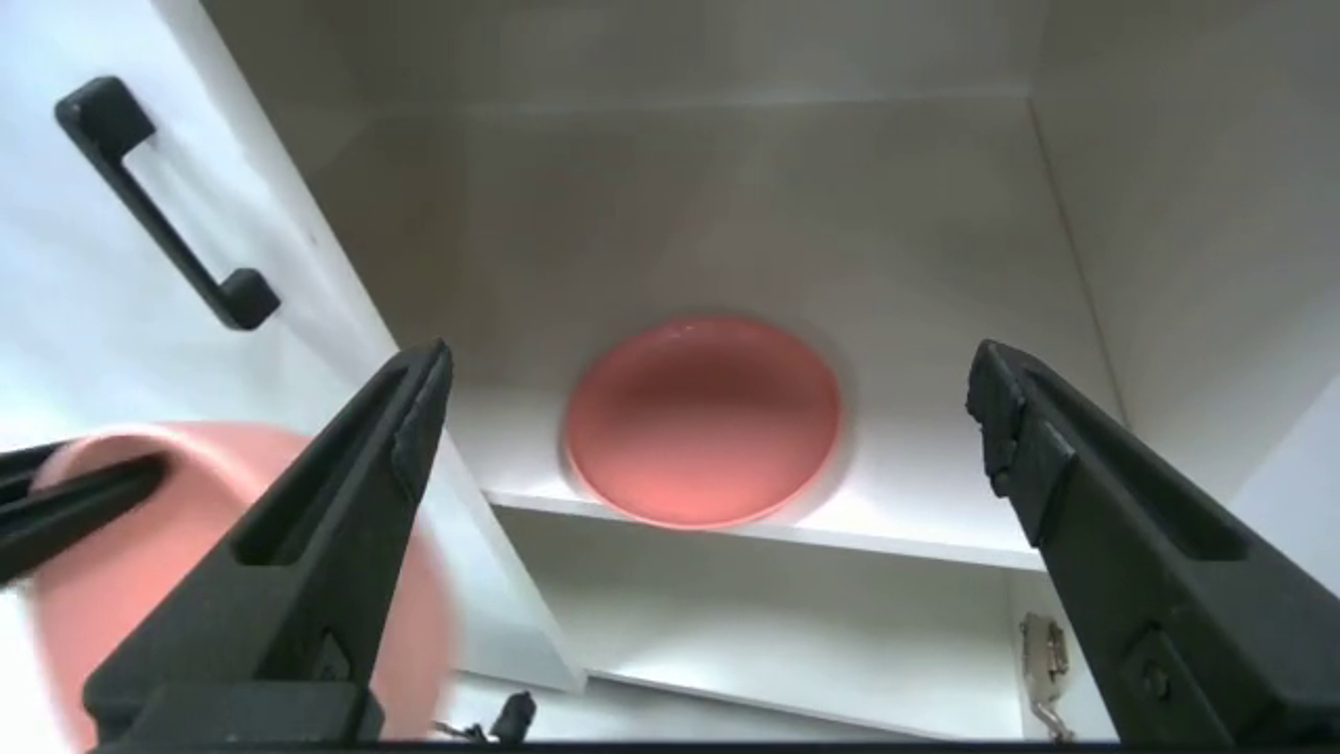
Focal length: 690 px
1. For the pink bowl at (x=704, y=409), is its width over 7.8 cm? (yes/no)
yes
